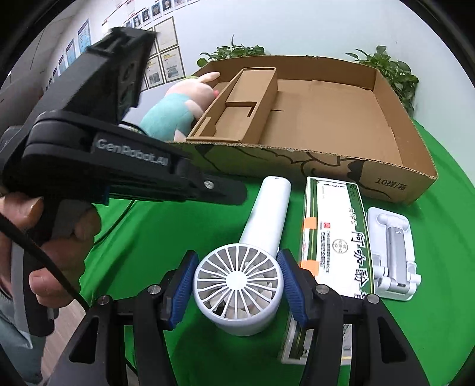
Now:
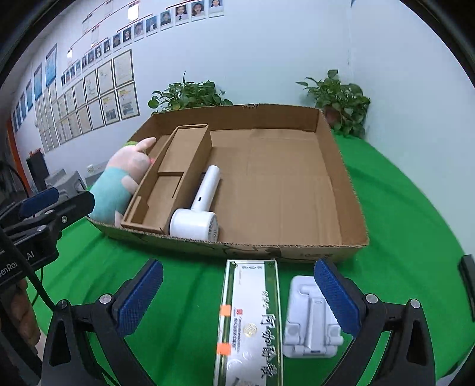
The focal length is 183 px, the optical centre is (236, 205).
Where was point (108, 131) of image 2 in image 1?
[152, 94]
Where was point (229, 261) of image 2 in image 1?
[309, 178]
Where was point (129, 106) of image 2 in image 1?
[174, 69]
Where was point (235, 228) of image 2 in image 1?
hidden
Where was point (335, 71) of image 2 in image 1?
[384, 48]
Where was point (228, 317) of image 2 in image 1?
[314, 230]
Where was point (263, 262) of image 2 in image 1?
[344, 183]
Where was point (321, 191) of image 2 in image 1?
[385, 138]
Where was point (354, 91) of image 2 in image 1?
[403, 68]
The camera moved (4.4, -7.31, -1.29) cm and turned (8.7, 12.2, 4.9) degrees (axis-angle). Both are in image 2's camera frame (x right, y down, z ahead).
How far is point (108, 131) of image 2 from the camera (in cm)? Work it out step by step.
Same point in image 1: (152, 94)
Lens distortion: too large to triangulate
Estimated depth ≈ 139.7 cm
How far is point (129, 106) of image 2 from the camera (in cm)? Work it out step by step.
Same point in image 1: (174, 69)
Lens distortion: too large to triangulate
Estimated depth ≈ 123.2 cm
